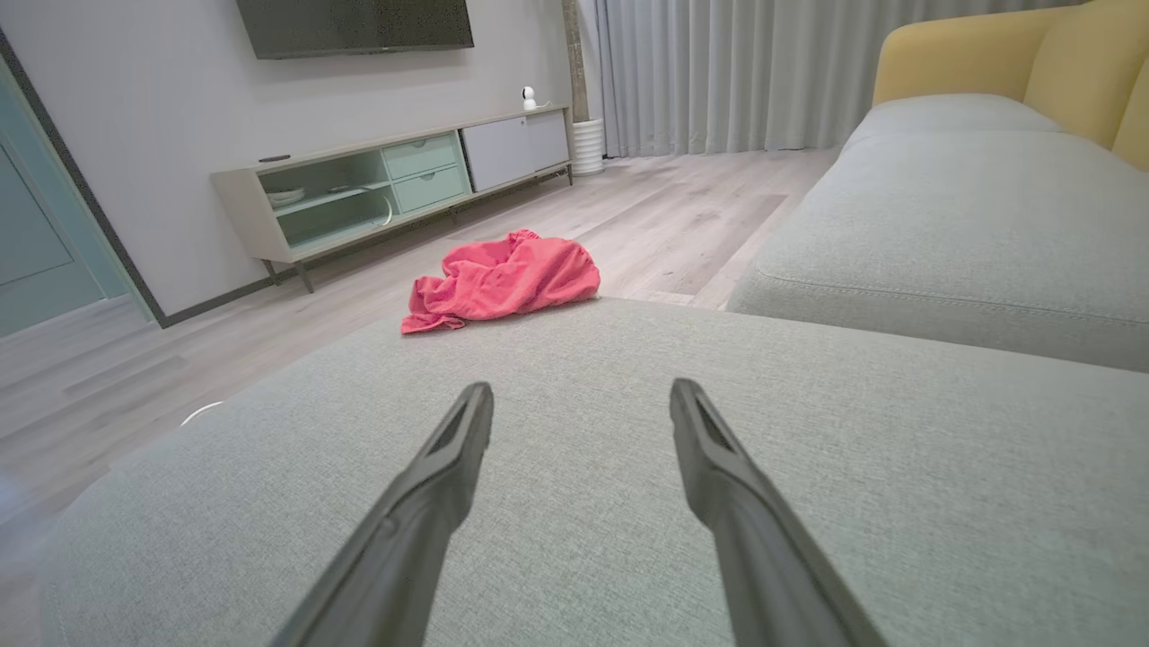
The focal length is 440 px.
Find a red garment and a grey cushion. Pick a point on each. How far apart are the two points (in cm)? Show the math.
Red garment: pixel (524, 272), depth ≈ 47.3 cm
Grey cushion: pixel (951, 455), depth ≈ 21.5 cm
Offset across the image ≈ 27.9 cm
Depth offset = 47.3 − 21.5 = 25.8 cm
Straight-line distance = √(offset across the image² + depth offset²) = √(27.9² + 25.8²) = 38.0 cm
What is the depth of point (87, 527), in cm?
29.6
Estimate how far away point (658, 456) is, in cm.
24.4
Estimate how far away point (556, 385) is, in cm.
32.3
